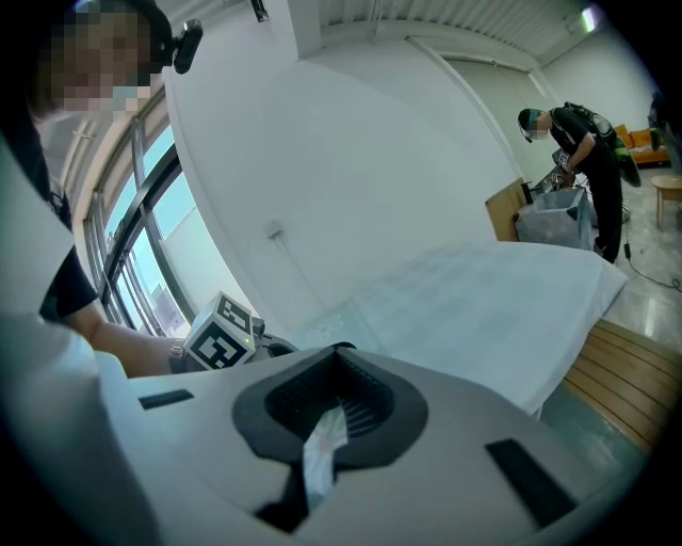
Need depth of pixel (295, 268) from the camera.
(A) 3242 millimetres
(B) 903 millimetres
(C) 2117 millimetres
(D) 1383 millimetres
B

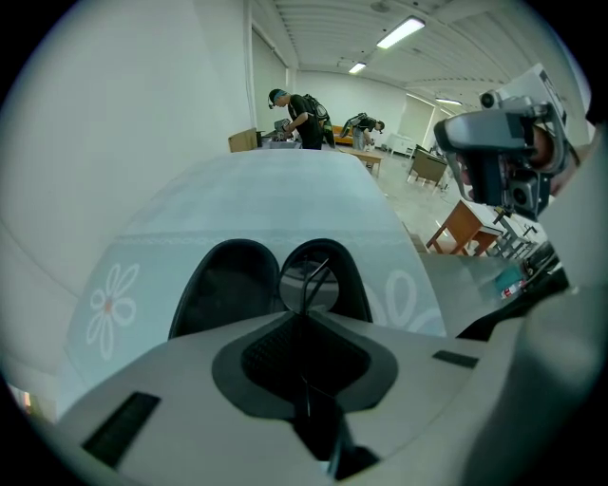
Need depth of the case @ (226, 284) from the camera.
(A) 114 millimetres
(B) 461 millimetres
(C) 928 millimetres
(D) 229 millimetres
A

